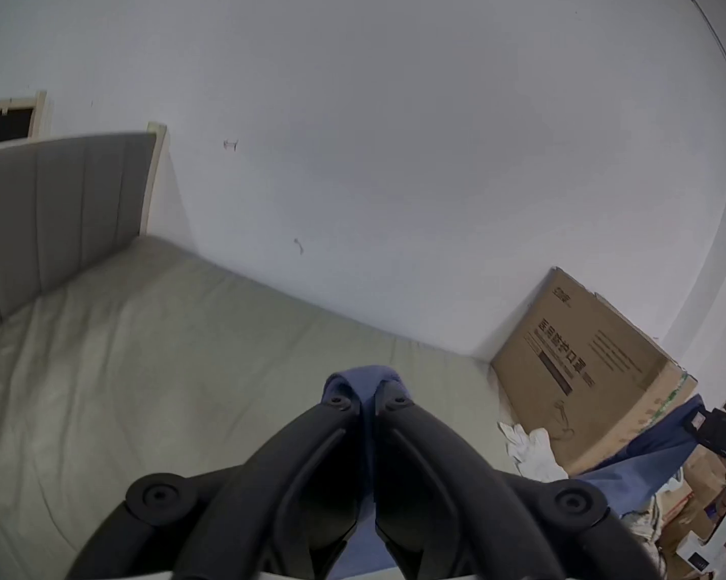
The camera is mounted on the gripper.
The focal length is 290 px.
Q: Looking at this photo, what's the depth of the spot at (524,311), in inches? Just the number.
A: 42.7
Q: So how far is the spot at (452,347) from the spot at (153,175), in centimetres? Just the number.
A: 132.4
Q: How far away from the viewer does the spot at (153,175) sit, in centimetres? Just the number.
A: 78.4
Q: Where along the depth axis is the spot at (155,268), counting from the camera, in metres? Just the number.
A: 0.744
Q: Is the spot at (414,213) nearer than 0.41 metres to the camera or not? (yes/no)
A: no
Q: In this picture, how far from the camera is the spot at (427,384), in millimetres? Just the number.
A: 872
